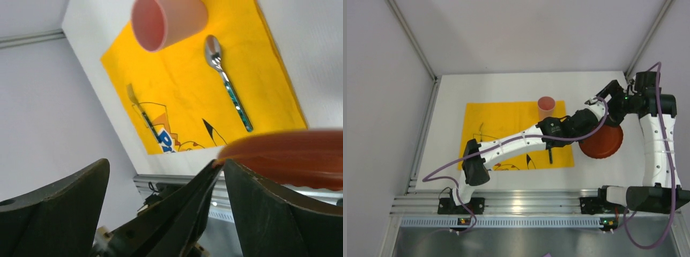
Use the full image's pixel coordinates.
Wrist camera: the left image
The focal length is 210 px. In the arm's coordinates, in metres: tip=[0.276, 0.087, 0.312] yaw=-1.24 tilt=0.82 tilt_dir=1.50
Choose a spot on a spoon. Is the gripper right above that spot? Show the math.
Spoon: pixel (227, 85)
Going straight down, the gripper lands at: (300, 70)
Error right in the image ≈ -0.115 m
Error up in the image ≈ -0.056 m
Image right, in the arm's axes = (cos(yaw), sin(yaw)) = (cos(-1.24), sin(-1.24)) = (0.325, -0.946)
Image up, in the arm's axes = (-sin(yaw), cos(yaw)) = (0.946, 0.325)
Move = error right * image right + error up * image up = -0.115 * (0.325, -0.946) + (-0.056) * (0.946, 0.325) = (-0.090, 0.091) m
New position = tip + move = (0.276, 0.087) + (-0.090, 0.091) = (0.186, 0.178) m
Distance to move = sqrt((-0.090)^2 + 0.091^2) = 0.128 m
Lined up (within 0.02 m)? 0.128 >= 0.02, so no
